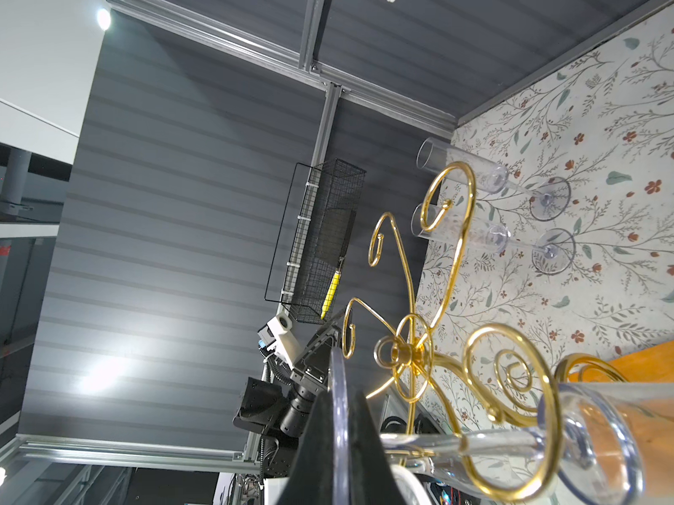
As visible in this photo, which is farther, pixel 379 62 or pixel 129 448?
pixel 129 448

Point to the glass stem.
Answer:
(426,444)

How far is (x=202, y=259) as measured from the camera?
762mm

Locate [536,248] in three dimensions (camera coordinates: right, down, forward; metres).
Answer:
(0.334, -0.006, 0.467)

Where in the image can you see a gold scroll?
(552, 436)

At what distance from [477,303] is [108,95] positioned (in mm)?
975

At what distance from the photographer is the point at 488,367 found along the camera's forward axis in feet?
1.739

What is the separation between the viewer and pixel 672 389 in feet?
0.454

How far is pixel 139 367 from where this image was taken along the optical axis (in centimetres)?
75.0

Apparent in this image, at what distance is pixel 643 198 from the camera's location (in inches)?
13.69

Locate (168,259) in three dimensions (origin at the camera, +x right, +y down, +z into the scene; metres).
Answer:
(-0.436, 0.017, 0.747)

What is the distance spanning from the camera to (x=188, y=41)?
2.372ft

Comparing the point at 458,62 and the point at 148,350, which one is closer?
the point at 458,62

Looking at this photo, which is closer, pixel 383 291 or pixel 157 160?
pixel 157 160

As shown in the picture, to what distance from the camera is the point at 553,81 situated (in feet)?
1.684

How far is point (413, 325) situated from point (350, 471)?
164 millimetres

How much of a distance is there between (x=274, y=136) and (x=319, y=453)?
31.81 inches

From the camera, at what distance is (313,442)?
0.228 ft

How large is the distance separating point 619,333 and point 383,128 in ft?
2.285
